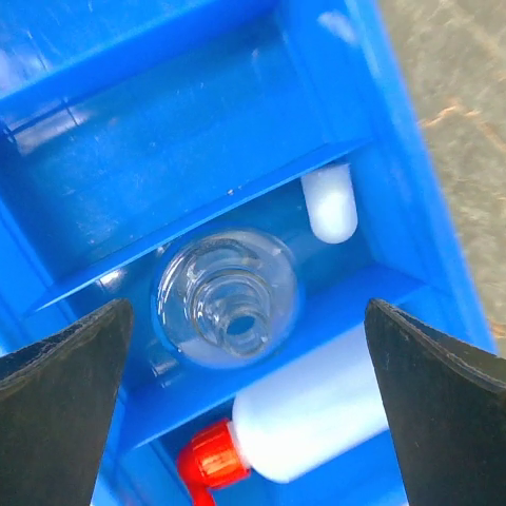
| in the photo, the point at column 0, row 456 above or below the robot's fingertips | below |
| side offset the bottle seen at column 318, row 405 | 1.5 in right |
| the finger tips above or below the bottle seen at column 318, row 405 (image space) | above |
